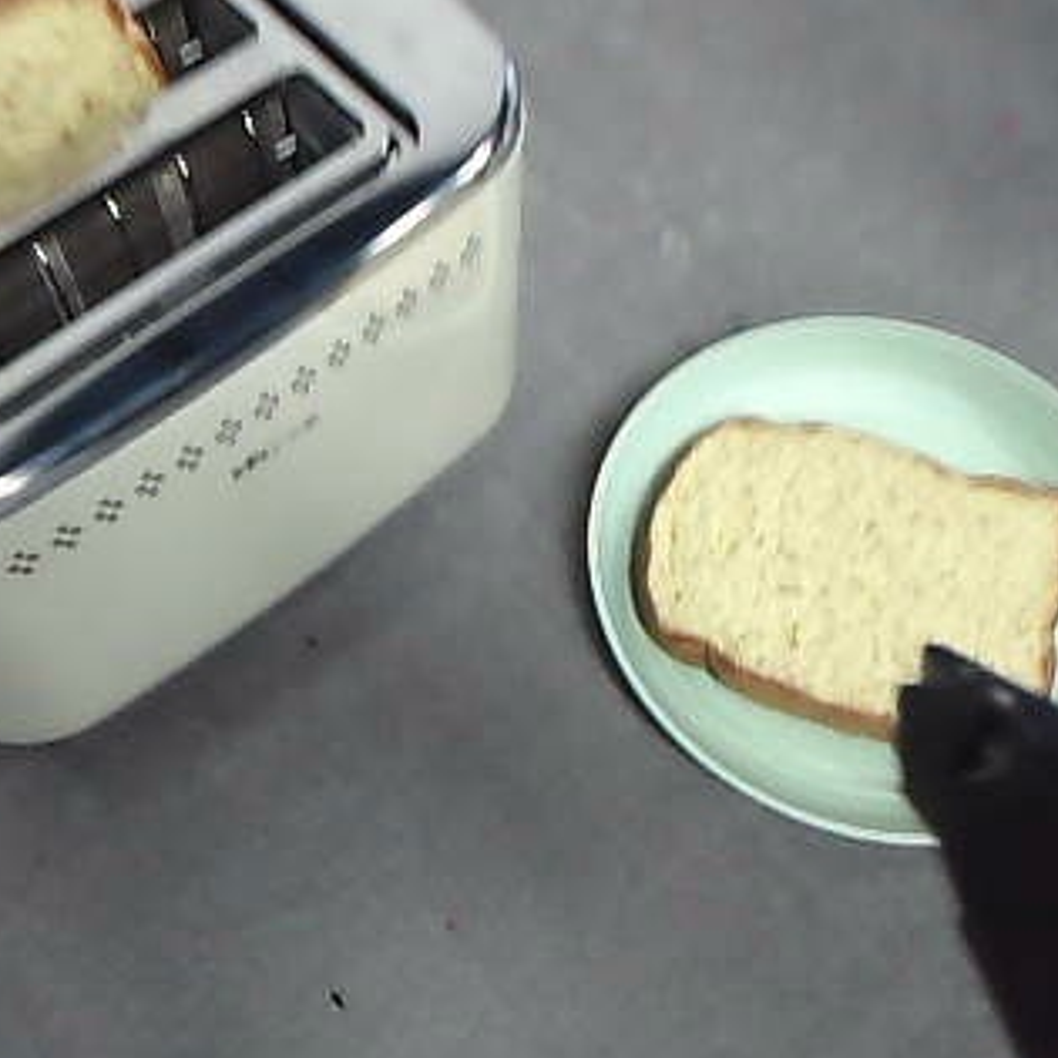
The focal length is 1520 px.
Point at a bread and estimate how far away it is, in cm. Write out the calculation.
Location: (814, 552)
Endpoints: (648, 525), (1053, 635)
Span in the image = √((1053 - 648)² + (635 - 525)²) = 420 px
True span ≈ 13.9 cm
Distance from the camera = focal length · true span / span in the image = 1520 · 13.9 / 420 = 50.3 cm
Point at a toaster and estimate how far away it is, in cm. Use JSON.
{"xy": [58, 445], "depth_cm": 39.0}
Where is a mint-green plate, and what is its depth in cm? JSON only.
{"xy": [925, 391], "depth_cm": 58.5}
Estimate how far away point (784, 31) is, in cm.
68.8
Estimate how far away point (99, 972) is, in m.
0.50
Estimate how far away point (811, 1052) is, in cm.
47.7
